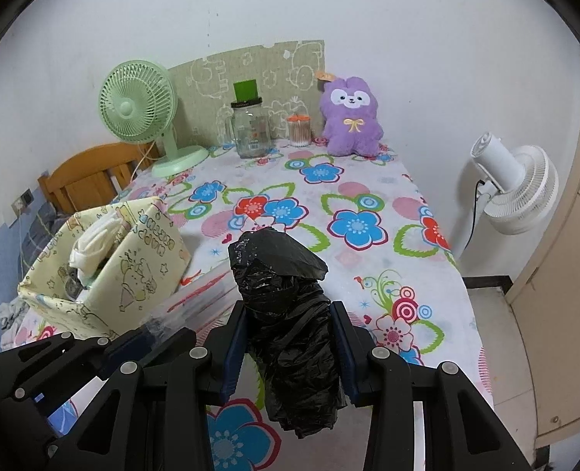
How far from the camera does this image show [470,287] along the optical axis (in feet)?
3.186

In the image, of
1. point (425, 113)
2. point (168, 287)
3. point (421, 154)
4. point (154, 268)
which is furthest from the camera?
point (421, 154)

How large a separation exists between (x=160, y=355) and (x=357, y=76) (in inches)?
26.42

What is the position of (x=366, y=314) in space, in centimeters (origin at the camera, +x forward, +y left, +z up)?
(21.1, -7.4, -7.5)

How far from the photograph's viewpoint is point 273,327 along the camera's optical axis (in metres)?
0.102

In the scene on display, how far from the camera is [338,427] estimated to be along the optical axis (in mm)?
134

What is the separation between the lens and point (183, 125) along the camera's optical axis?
0.634 meters

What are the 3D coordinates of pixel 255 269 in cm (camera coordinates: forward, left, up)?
(10.3, 1.5, -1.5)

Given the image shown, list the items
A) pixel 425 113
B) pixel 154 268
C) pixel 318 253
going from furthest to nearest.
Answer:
pixel 425 113 > pixel 318 253 > pixel 154 268

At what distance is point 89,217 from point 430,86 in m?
0.805

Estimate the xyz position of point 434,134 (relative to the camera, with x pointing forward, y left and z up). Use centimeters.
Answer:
(55.9, -42.4, 30.2)

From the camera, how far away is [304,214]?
0.345 m

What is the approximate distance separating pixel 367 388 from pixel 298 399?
36 millimetres

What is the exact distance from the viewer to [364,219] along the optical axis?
0.322m

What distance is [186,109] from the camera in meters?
0.603

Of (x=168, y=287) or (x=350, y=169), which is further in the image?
(x=350, y=169)

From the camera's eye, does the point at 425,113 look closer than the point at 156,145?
Yes

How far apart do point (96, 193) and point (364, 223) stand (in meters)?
1.084

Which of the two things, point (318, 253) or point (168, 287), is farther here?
point (318, 253)

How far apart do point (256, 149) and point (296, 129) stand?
11.4 cm

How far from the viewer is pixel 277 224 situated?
33.1 centimetres

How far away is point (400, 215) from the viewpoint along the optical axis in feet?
1.061

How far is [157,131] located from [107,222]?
36.5 centimetres
